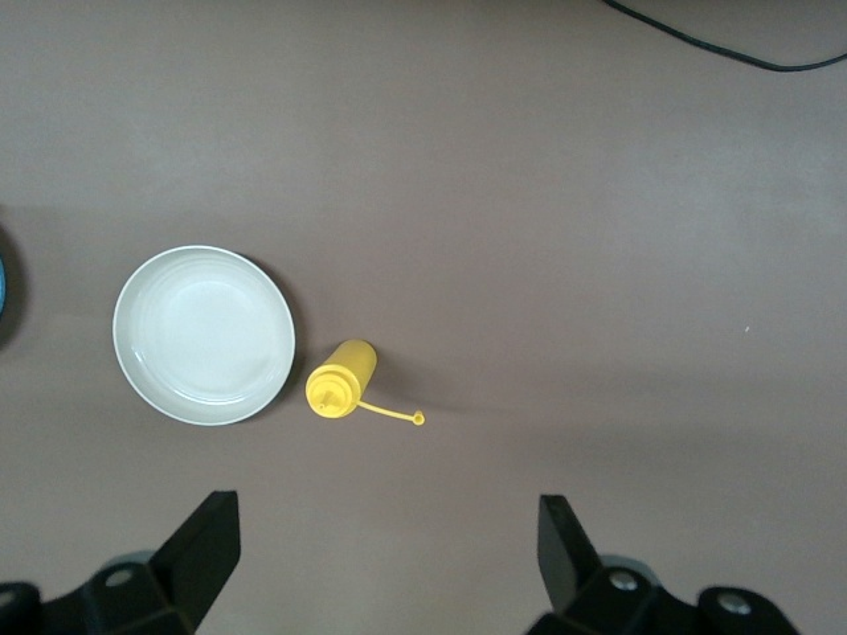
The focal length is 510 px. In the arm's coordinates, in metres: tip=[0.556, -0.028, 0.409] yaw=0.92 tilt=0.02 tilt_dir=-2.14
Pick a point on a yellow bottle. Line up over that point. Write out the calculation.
Yellow bottle: at (336, 384)
Where the gripper would land: (421, 330)
Error right in the image ≈ -0.067 m
Error up in the image ≈ -0.024 m
Image right, in the arm's axes = (cos(yaw), sin(yaw)) = (cos(0.92), sin(0.92)) = (0.606, 0.796)
Image up, in the arm's axes = (-sin(yaw), cos(yaw)) = (-0.796, 0.606)
Move = error right × image right + error up × image up = -0.067 × (0.606, 0.796) + (-0.024) × (-0.796, 0.606) = (-0.021, -0.068) m
Goal = tip + move = (0.556, -0.028) + (-0.021, -0.068) = (0.535, -0.096) m
Distance to move = √((-0.021)² + (-0.068)²) = 0.071 m
Already lined up (within 0.02 m)? 0.071 ≥ 0.02, so no
